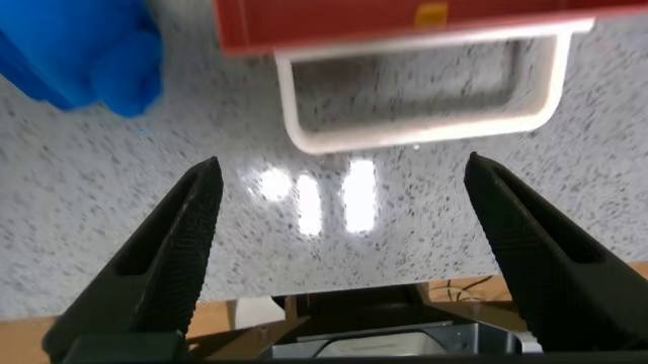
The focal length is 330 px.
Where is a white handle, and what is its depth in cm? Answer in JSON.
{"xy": [421, 129], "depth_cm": 17.6}
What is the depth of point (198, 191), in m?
0.097
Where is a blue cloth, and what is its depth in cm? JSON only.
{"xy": [82, 52], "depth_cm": 13.6}
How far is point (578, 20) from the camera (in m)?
0.147
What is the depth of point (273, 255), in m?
0.228
